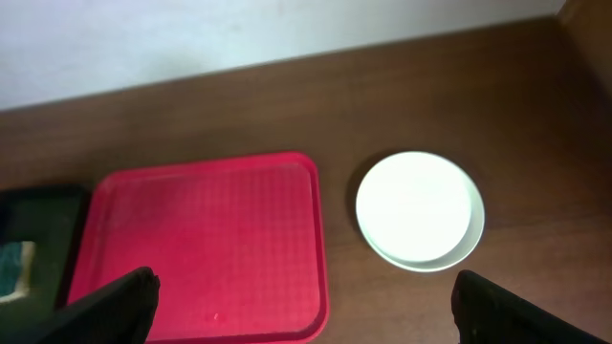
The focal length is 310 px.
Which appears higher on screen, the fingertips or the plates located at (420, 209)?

The plates located at (420, 209).

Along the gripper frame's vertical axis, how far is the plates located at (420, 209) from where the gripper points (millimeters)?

189 down

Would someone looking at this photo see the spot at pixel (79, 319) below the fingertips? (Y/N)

Y.

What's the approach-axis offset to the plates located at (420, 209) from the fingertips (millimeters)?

352

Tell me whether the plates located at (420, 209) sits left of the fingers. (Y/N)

N.

